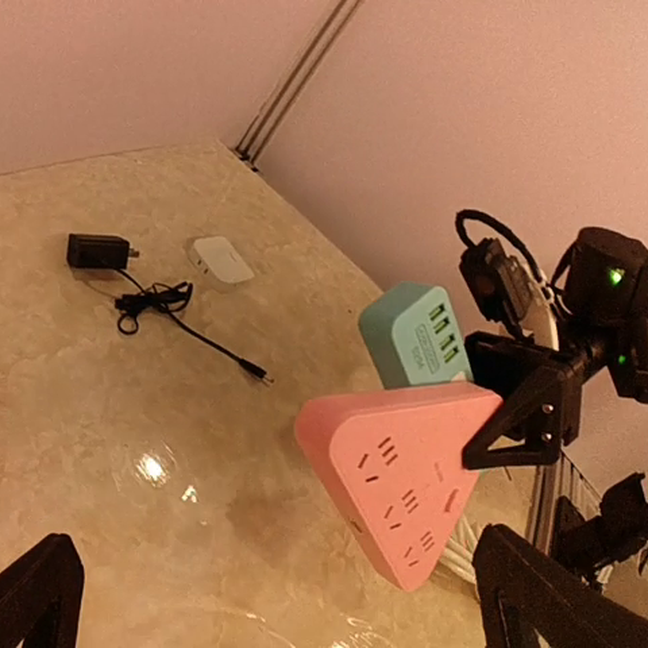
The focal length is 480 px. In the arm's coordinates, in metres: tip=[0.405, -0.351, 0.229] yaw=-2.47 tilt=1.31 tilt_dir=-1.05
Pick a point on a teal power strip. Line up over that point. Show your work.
Teal power strip: at (413, 340)
Where the gripper would land: (94, 645)
Gap right in the picture ≈ 0.112 m
Gap up in the picture ≈ 0.149 m
Picture right, in the arm's axes = (cos(yaw), sin(yaw)) = (cos(-2.47), sin(-2.47)) = (-0.783, -0.622)
Picture up, in the arm's axes = (-sin(yaw), cos(yaw)) = (0.622, -0.783)
Move = gap right × picture right + gap up × picture up = 0.112 × (-0.783, -0.622) + 0.149 × (0.622, -0.783) = (0.005, -0.186) m
Target = tip + move = (0.405, -0.351) + (0.005, -0.186) = (0.410, -0.537) m
Distance to move = √(0.005² + (-0.186)²) = 0.186 m
Lined up already (within 0.02 m)? 0.186 ≥ 0.02, so no
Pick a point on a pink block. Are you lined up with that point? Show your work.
Pink block: at (381, 448)
Where the gripper would land: (94, 645)
Gap right in the picture ≈ 0.091 m
Gap up in the picture ≈ 0.084 m
Picture right, in the arm's axes = (cos(yaw), sin(yaw)) = (cos(-2.47), sin(-2.47)) = (-0.783, -0.622)
Picture up, in the arm's axes = (-sin(yaw), cos(yaw)) = (0.622, -0.783)
Move = gap right × picture right + gap up × picture up = 0.091 × (-0.783, -0.622) + 0.084 × (0.622, -0.783) = (-0.019, -0.122) m
Target = tip + move = (0.405, -0.351) + (-0.019, -0.122) = (0.386, -0.473) m
Distance to move = √((-0.019)² + (-0.122)²) = 0.123 m
Lined up (within 0.02 m)? 0.123 ≥ 0.02, so no
